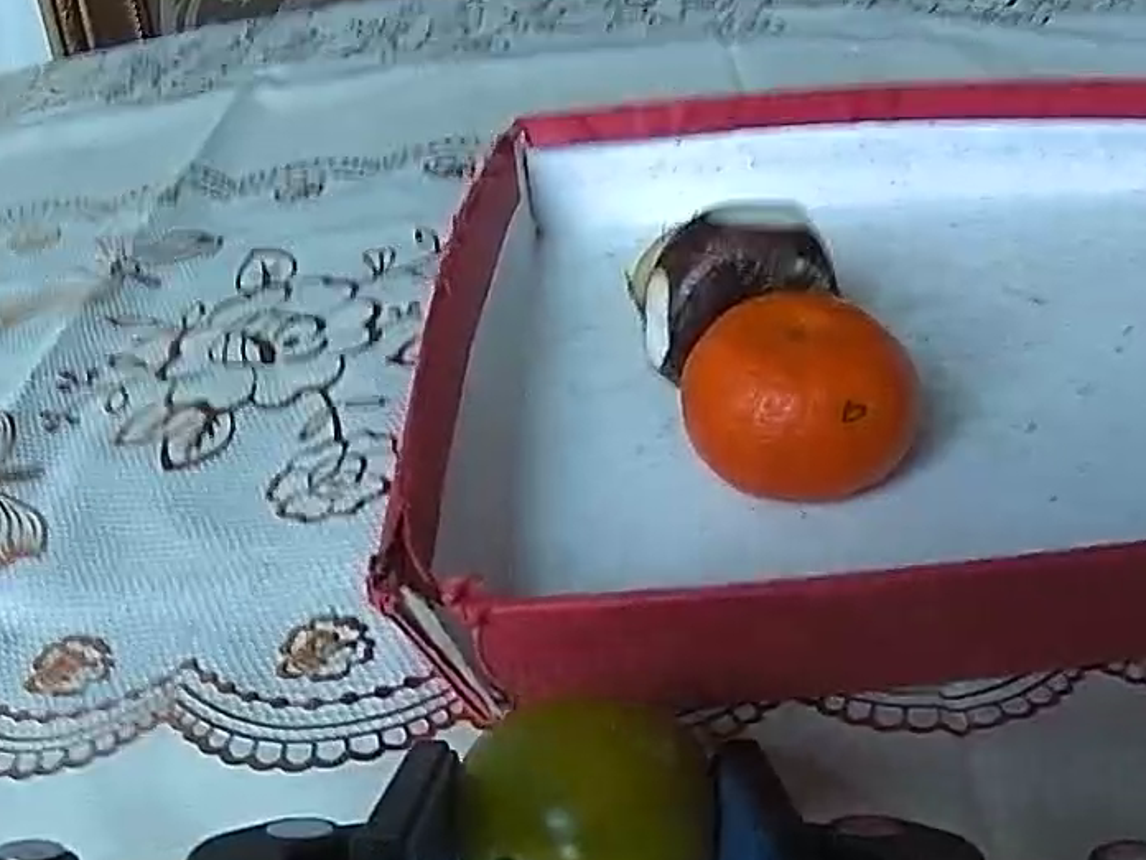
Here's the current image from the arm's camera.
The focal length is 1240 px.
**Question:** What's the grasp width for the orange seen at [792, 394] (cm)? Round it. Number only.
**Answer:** 4

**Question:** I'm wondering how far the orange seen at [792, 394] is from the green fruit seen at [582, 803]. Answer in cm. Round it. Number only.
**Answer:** 11

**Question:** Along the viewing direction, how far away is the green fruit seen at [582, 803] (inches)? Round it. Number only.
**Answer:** 5

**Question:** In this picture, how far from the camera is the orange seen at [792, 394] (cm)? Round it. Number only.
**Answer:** 22

